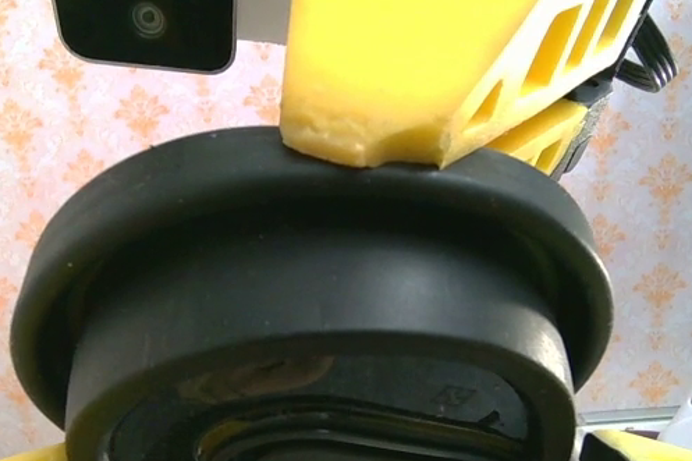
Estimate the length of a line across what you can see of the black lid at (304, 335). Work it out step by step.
True span ≈ 8.1 cm
Endpoints: (18, 305), (595, 367)
Span in pixels = √((595 - 18)² + (367 - 305)²) = 580 px
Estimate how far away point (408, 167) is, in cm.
5.7
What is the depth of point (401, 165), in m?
0.057
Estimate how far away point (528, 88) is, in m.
0.069
